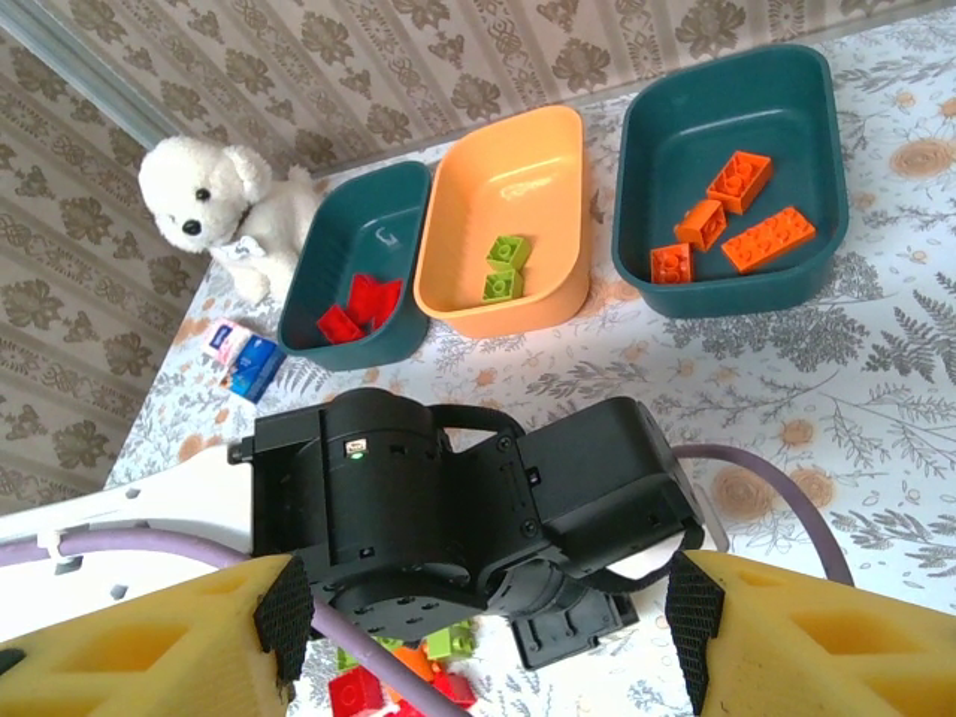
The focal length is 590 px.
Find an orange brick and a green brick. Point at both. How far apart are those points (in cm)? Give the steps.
Orange brick: pixel (781, 232), depth ≈ 46.1 cm
Green brick: pixel (510, 253), depth ≈ 57.6 cm
Difference in the image plane ≈ 21.1 cm
Depth difference = 57.6 - 46.1 = 11.5 cm
Distance = √(difference in the image plane² + depth difference²) = √(21.1² + 11.5²) = 24.0 cm
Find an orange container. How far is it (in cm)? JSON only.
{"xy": [510, 178], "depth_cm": 65.3}
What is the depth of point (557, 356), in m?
0.52
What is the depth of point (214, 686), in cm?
6.2
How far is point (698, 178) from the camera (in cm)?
53.9
